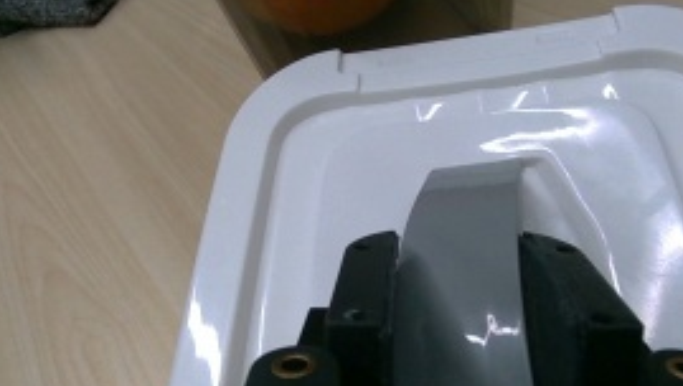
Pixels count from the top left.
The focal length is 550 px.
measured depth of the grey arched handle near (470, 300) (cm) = 8.2
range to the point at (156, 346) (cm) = 23.2
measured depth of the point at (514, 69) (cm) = 17.6
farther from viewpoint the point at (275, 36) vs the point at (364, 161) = point at (275, 36)
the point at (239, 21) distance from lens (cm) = 23.9
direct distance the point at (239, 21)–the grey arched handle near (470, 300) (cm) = 18.9
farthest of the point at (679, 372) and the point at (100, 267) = point at (100, 267)
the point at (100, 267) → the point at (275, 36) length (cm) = 13.6
